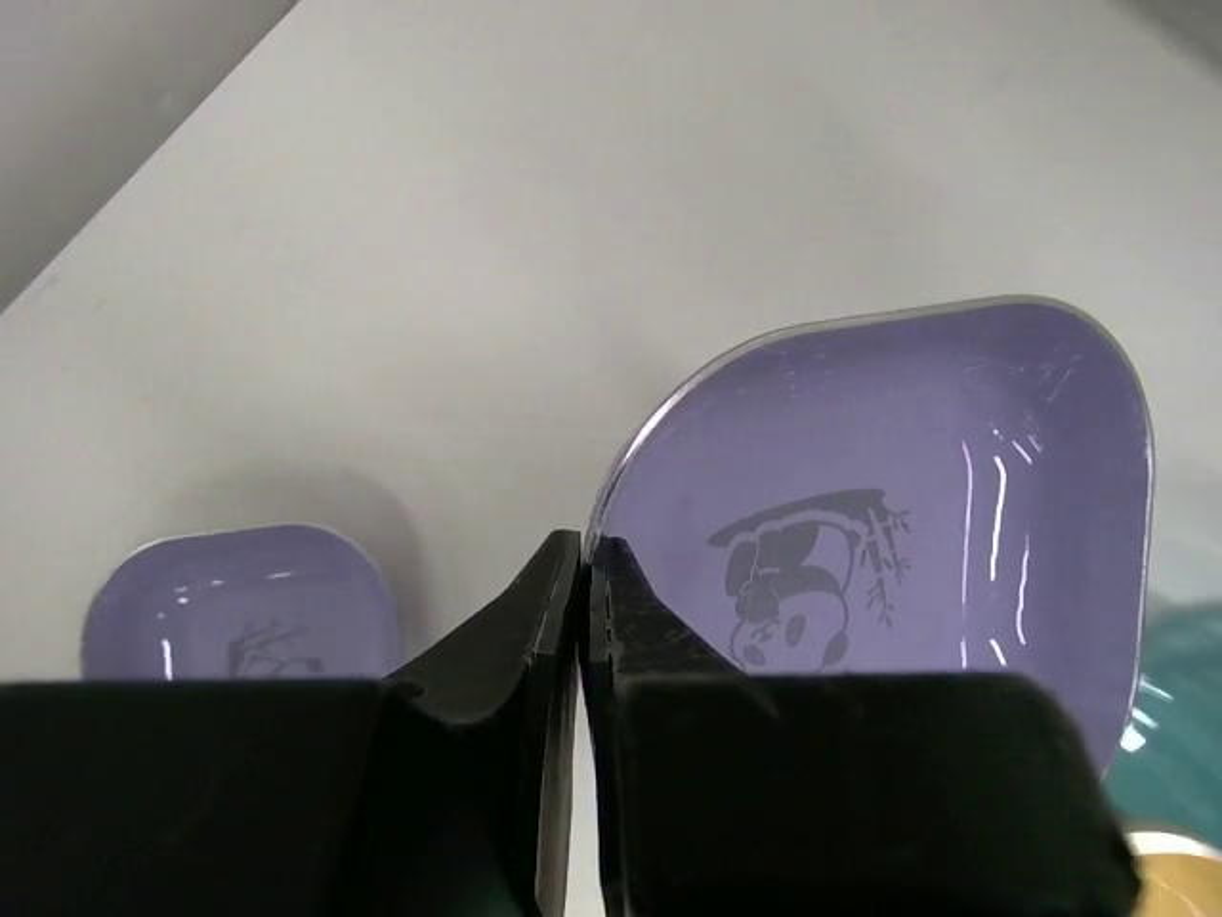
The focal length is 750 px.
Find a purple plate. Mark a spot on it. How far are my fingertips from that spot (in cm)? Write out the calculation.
Where the fingertips would meet: pixel (587, 550), depth ≈ 14.9 cm
Purple plate: pixel (909, 491), depth ≈ 18.9 cm
Forward = object depth - fingertip depth = 18.9 - 14.9 = 4.0 cm
Right of the fingertips ≈ 8.0 cm
Down from the fingertips ≈ -1.0 cm
Distance = sqrt(forward^2 + right^2 + down^2) = sqrt(4.0^2 + 8.0^2 + (-1.0)^2) = 9.0 cm
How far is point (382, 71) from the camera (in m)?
0.38
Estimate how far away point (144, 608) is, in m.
0.34
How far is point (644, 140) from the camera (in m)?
0.36
